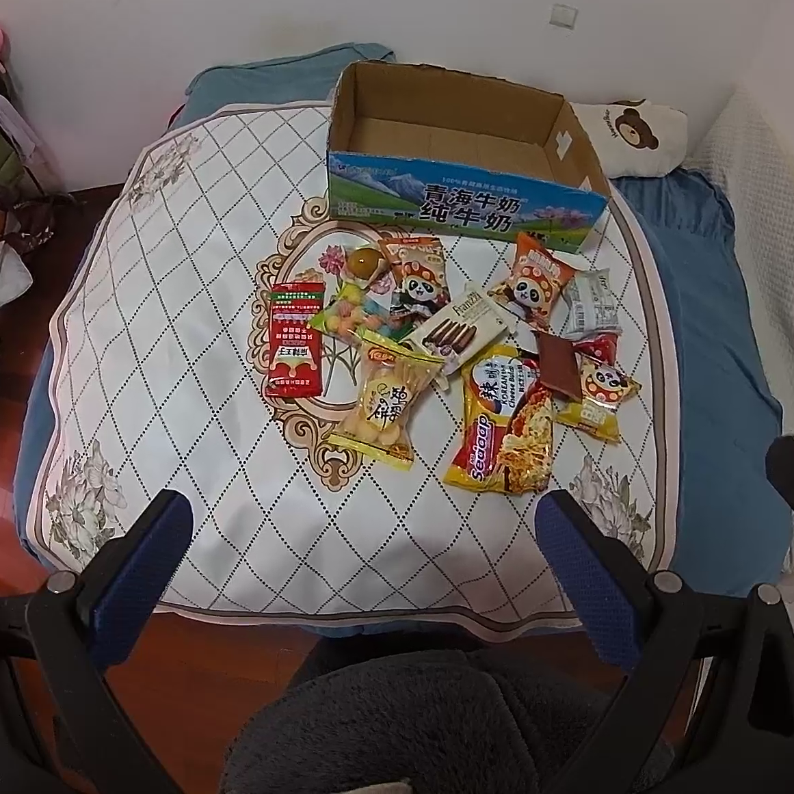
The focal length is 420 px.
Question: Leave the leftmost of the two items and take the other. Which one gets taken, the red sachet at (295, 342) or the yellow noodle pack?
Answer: the yellow noodle pack

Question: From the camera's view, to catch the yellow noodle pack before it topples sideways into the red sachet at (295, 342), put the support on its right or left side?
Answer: left

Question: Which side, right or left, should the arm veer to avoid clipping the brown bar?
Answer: left

